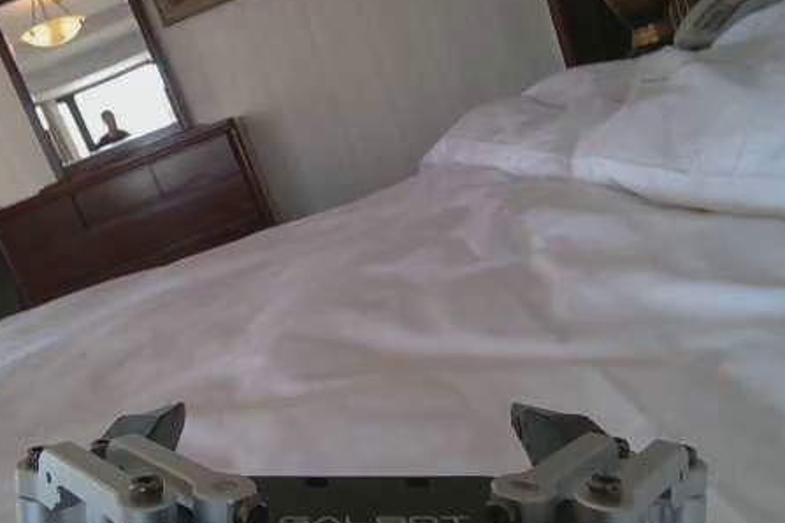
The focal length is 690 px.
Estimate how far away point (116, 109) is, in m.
3.23
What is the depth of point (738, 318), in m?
0.42
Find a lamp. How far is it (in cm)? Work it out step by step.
Pixel: (50, 34)
Opposite edges: (32, 16), (81, 29)
Apparent span = √((81 − 32)² + (29 − 16)²) = 51 px
True span ≈ 22.7 cm
Distance from the camera = focal length × true span ÷ apparent span = 690 × 22.7 ÷ 51 = 307.1 cm
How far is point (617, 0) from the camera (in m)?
2.02
